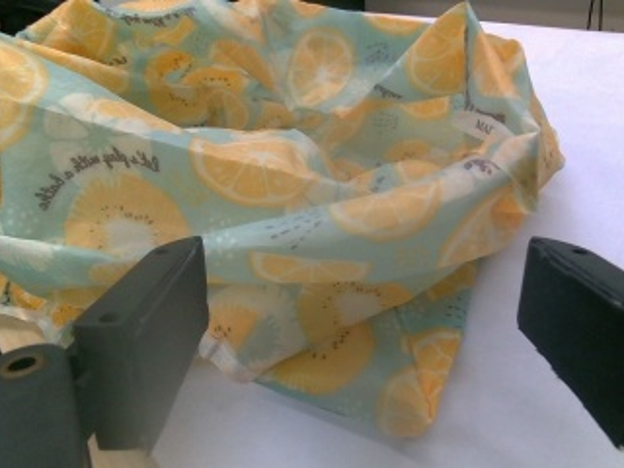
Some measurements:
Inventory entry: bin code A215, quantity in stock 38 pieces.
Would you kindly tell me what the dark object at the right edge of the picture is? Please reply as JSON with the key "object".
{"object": "gripper jaw"}
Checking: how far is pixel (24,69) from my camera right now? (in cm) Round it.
Estimated at 18 centimetres.
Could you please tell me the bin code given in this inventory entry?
The bin code is A215.
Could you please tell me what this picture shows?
A crumpled piece of fruit-patterned fabric lies on a white surface, with the dark jaws of a gripper in the foreground.
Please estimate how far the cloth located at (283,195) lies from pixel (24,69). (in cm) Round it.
I get 12 centimetres.
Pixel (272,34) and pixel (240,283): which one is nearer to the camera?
The nearer one is pixel (240,283).
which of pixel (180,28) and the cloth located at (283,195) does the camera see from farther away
Pixel (180,28), by depth.
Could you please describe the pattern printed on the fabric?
The fabric is printed with orange and yellow fruit slices and some dark lettering on a pale blue-green background.
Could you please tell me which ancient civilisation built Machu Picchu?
The Inca
